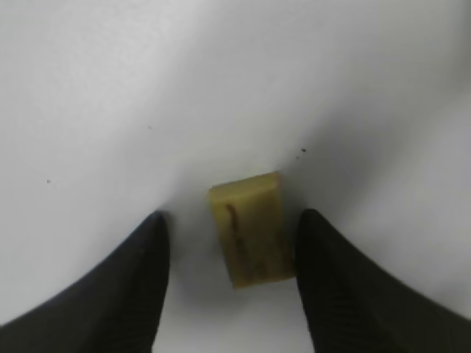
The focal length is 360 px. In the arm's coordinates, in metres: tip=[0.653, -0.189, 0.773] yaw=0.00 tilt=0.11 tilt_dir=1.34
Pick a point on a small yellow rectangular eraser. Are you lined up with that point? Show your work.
Small yellow rectangular eraser: at (250, 230)
Going straight down, the gripper lands at: (233, 238)
Offset right in the image ≈ 0.005 m
Offset up in the image ≈ 0.009 m
Image right, in the arm's axes = (cos(yaw), sin(yaw)) = (cos(0.00), sin(0.00)) = (1.000, 0.000)
Image up, in the arm's axes = (-sin(yaw), cos(yaw)) = (0.000, 1.000)
Move = offset right · image right + offset up · image up = 0.005 · (1.000, 0.000) + 0.009 · (0.000, 1.000) = (0.005, 0.009) m
New position = tip + move = (0.653, -0.189) + (0.005, 0.009) = (0.658, -0.180) m
Distance to move = √(0.005² + 0.009²) = 0.010 m
Lined up (within 0.02 m)? 0.010 < 0.02, so yes
